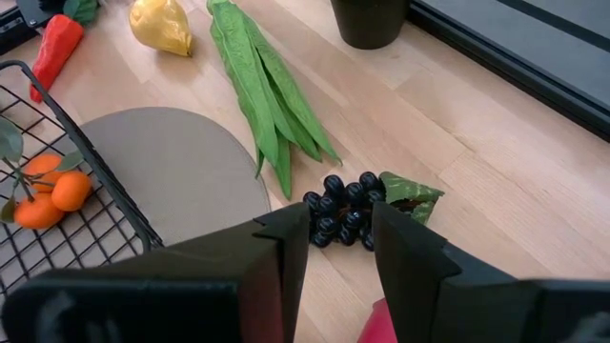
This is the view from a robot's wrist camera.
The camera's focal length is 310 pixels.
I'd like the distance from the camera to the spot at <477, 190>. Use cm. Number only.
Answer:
32
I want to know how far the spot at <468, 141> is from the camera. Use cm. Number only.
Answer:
34
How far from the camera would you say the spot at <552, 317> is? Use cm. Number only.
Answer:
4
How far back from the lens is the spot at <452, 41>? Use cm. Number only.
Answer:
40
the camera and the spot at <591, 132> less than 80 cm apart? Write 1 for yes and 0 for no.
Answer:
1
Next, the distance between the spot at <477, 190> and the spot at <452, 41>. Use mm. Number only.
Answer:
210
